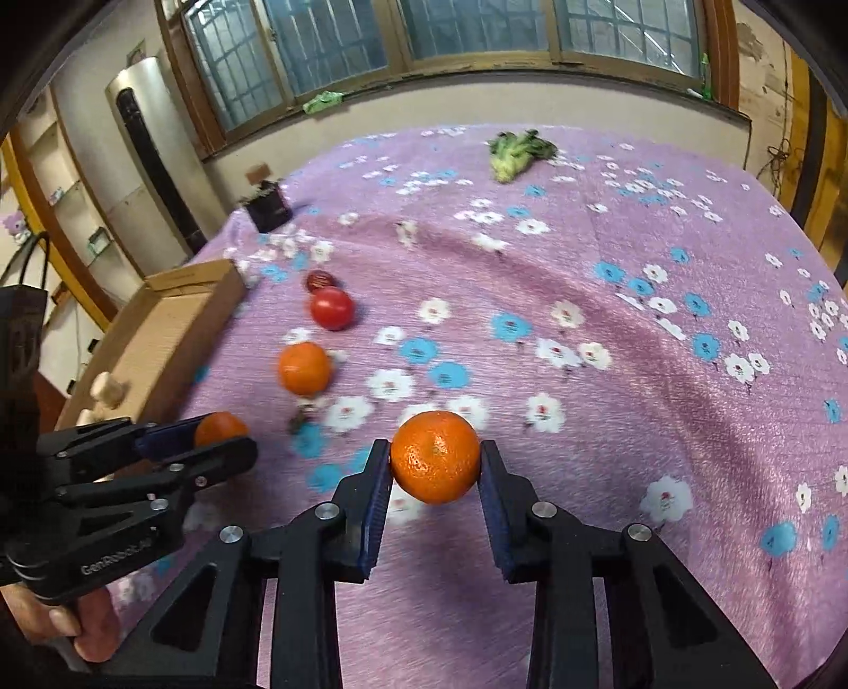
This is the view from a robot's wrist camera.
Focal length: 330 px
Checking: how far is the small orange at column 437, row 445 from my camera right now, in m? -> ~0.103 metres
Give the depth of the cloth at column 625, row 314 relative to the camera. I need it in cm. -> ~14.8 centimetres
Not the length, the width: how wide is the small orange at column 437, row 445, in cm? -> ~3.0 centimetres
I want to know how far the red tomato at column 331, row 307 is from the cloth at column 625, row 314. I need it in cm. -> ~17.5 centimetres
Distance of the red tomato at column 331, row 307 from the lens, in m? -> ~0.203 metres
